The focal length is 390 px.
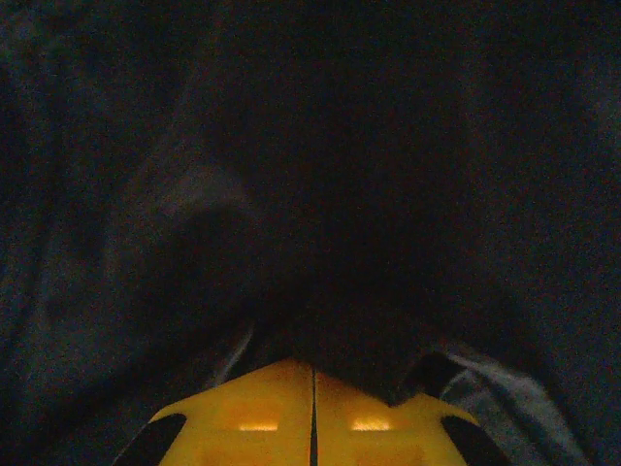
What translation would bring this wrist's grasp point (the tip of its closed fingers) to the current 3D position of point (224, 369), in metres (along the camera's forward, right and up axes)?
(0.002, -0.022, 0.001)

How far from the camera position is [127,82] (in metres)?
0.09

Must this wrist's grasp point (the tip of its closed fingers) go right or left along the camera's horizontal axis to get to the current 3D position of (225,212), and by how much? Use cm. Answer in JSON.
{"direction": "left", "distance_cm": 2.1}

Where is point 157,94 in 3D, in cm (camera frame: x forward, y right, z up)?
(8.6, -3.4, 3.2)

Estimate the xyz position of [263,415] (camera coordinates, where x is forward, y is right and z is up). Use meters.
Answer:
(0.066, -0.008, -0.031)

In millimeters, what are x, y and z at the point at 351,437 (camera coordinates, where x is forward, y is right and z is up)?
(58, 7, -31)

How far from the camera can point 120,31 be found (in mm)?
83

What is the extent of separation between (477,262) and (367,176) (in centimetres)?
3.5

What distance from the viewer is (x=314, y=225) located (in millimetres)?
93

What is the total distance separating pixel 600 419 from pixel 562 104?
85 millimetres

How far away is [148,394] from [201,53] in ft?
0.28

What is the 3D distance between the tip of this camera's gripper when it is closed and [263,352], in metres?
0.01

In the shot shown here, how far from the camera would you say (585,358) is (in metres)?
0.10

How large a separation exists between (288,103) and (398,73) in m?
0.03

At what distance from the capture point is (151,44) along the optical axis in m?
0.08

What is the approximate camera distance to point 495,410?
0.10 meters

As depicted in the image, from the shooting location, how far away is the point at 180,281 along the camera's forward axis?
96 millimetres

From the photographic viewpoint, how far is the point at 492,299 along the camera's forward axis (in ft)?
0.32

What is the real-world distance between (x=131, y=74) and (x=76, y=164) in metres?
0.03

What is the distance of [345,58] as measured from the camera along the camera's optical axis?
84mm
